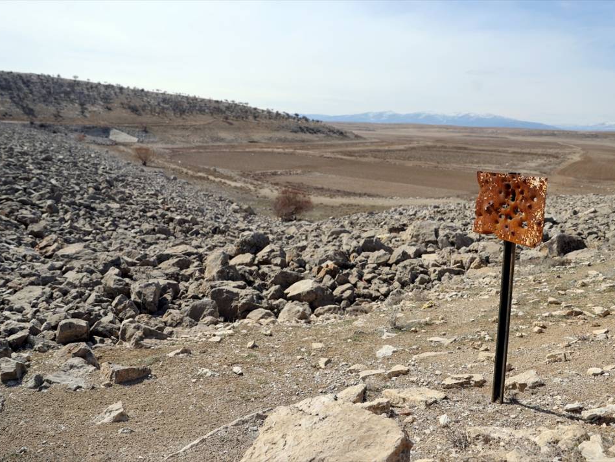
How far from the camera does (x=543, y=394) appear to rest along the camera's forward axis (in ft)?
16.3

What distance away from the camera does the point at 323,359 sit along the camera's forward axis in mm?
6774

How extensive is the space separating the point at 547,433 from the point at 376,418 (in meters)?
1.36

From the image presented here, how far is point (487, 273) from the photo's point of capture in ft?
34.0

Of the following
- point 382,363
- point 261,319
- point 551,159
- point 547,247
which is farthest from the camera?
point 551,159

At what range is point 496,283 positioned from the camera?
31.4 feet

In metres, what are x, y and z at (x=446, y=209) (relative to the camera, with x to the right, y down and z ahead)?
(5.30, -0.81, 19.75)

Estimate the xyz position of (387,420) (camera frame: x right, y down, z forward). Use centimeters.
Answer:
(58, 137, 374)

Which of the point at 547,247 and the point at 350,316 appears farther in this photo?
the point at 547,247

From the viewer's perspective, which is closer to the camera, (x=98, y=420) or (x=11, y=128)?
(x=98, y=420)

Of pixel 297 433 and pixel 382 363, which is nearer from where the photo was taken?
pixel 297 433

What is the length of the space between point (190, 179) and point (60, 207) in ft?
58.0

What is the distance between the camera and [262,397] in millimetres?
5826

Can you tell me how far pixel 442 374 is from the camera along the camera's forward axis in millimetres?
5899

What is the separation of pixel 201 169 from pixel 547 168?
3601 cm

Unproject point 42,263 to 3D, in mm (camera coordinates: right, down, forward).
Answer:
(-5818, 719, 11302)

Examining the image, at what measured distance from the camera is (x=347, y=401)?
502cm

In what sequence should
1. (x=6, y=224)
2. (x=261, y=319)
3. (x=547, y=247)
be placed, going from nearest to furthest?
1. (x=261, y=319)
2. (x=547, y=247)
3. (x=6, y=224)

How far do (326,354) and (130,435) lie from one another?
2853 millimetres

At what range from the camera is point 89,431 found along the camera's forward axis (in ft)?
16.8

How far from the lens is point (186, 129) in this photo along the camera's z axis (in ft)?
240

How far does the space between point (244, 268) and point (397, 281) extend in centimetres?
334

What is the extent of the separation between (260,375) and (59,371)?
250 cm
